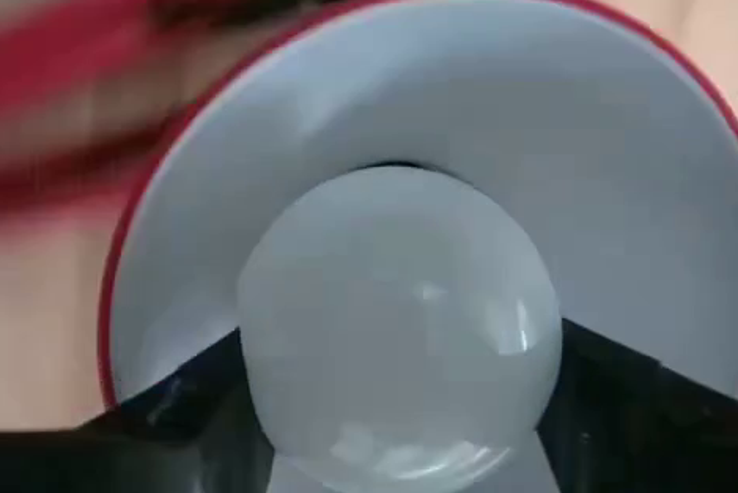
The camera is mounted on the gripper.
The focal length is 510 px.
[INFO] measured depth of the lightbulb near (x=402, y=320): 8 cm.
